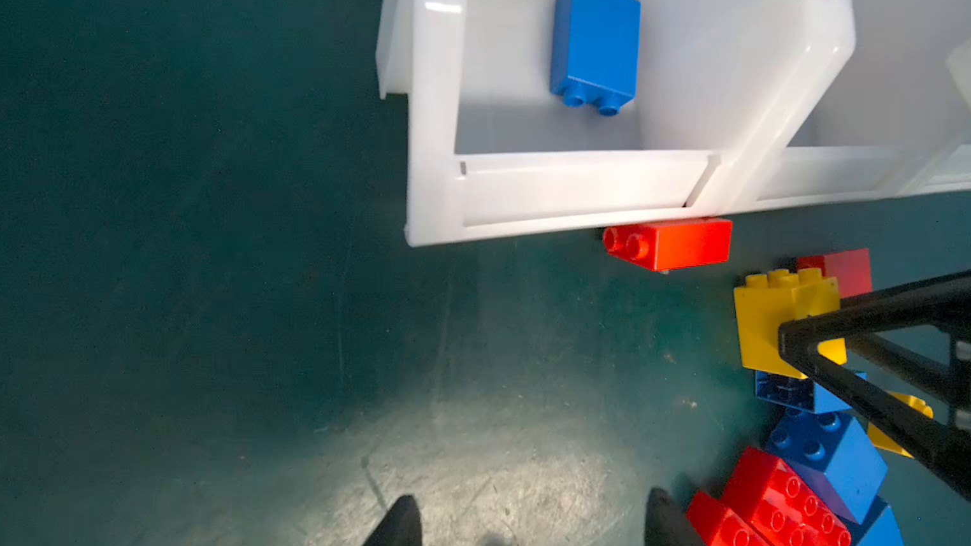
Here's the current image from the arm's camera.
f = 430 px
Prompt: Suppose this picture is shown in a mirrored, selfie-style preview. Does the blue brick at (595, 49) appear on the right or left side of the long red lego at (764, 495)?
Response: right

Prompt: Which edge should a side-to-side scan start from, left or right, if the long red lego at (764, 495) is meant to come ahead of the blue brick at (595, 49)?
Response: right

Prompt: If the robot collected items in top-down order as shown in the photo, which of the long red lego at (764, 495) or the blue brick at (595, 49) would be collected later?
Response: the long red lego

